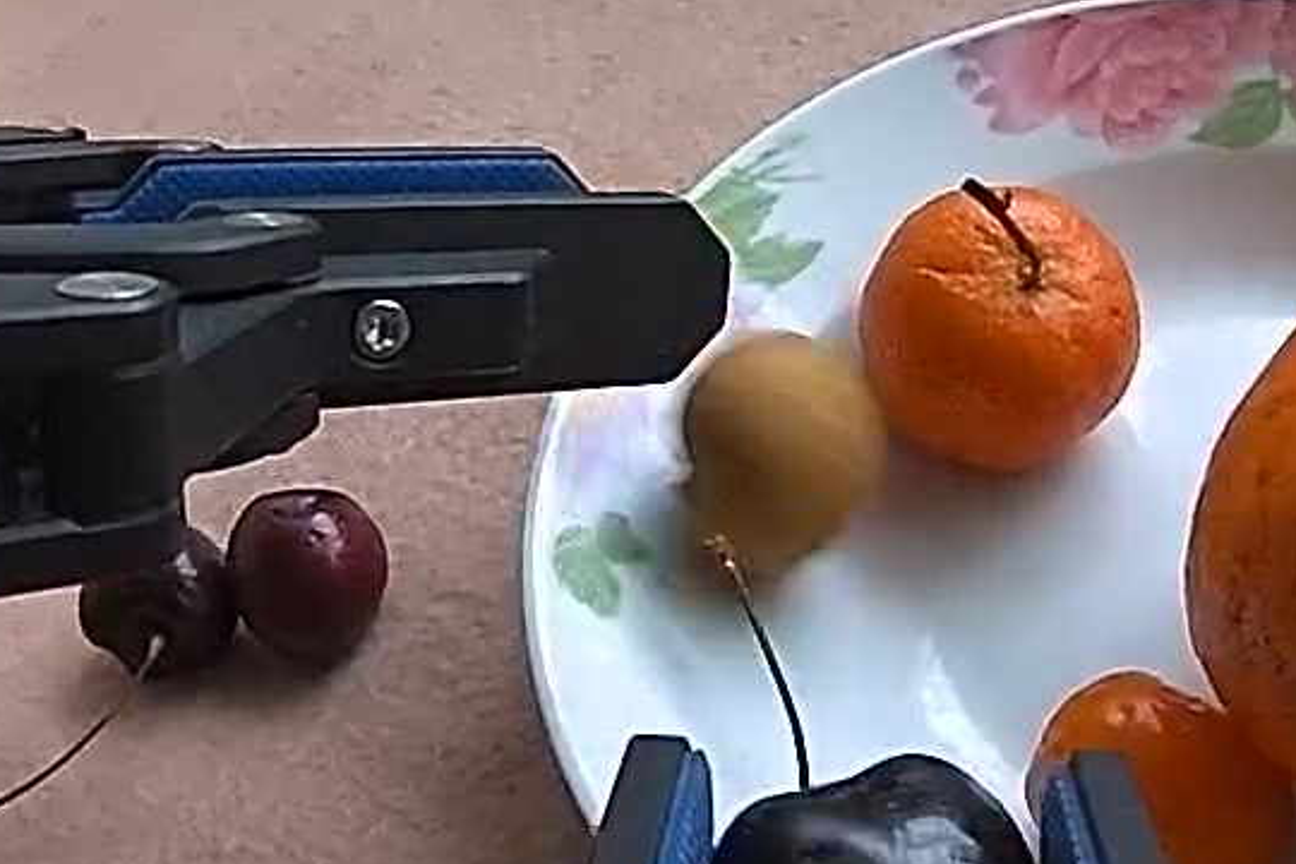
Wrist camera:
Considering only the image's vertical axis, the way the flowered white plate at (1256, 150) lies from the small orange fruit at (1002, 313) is up.
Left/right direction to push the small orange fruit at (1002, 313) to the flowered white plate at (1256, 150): right.
